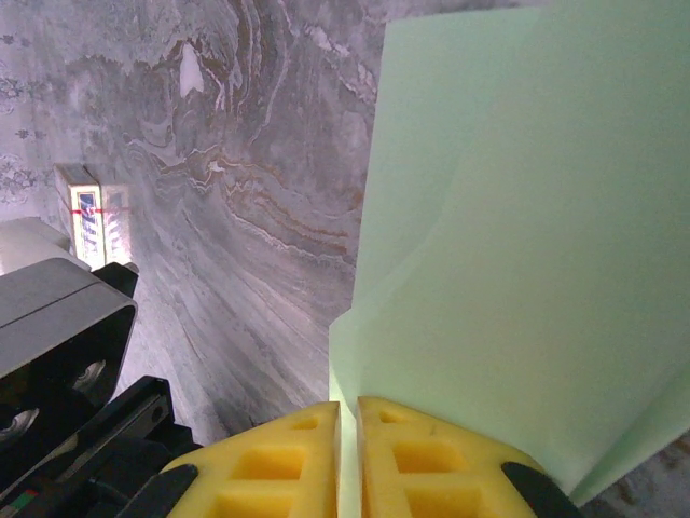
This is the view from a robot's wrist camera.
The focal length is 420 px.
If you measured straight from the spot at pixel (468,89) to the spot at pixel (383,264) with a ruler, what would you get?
3.7 cm
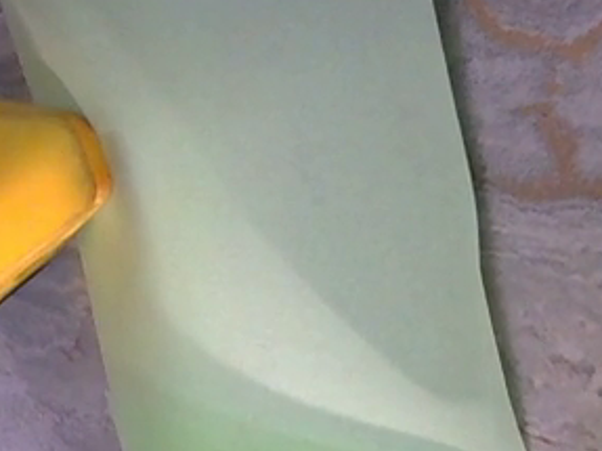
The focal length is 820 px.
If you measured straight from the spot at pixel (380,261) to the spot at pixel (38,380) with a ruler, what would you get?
12.8 cm
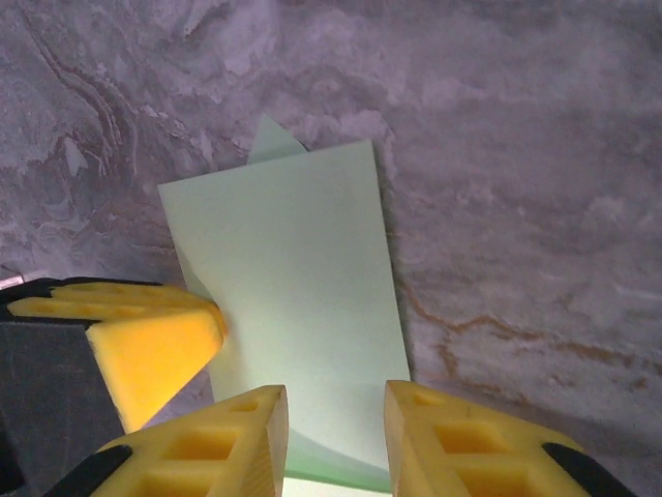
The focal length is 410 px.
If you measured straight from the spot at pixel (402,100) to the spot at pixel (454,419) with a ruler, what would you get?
6.4 cm
